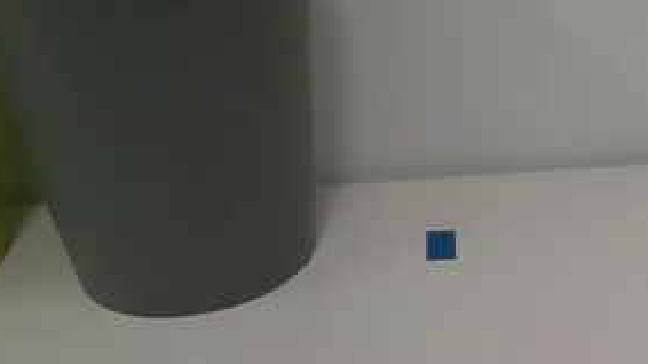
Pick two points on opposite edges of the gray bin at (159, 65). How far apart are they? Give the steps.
True span ≈ 16.6 cm
Opposite edges: (4, 92), (311, 87)
Span in the image = sqrt((311 - 4)^2 + (92 - 87)^2) = 307 px
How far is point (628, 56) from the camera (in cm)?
63.2
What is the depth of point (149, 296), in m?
0.53
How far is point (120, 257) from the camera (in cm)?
51.1
